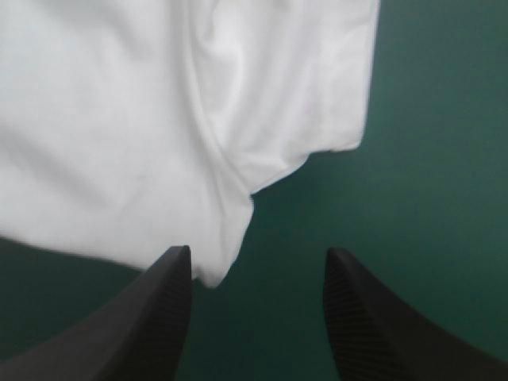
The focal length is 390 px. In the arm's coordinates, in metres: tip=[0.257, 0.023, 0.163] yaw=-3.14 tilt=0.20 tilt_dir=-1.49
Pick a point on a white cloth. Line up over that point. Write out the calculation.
White cloth: at (151, 113)
Where the gripper would land: (258, 205)
Error right in the picture ~ -0.055 m
Error up in the picture ~ 0.048 m
Picture right, in the arm's axes = (cos(yaw), sin(yaw)) = (cos(-3.14), sin(-3.14)) = (-1.000, -0.002)
Picture up, in the arm's axes = (-sin(yaw), cos(yaw)) = (0.002, -1.000)
Move = error right * picture right + error up * picture up = -0.055 * (-1.000, -0.002) + 0.048 * (0.002, -1.000) = (0.055, -0.048) m
Goal = tip + move = (0.257, 0.023) + (0.055, -0.048) = (0.312, -0.025) m
Distance to move = sqrt(0.055**2 + (-0.048)**2) = 0.073 m
Lined up before moving (within 0.02 m)? 0.073 >= 0.02, so no
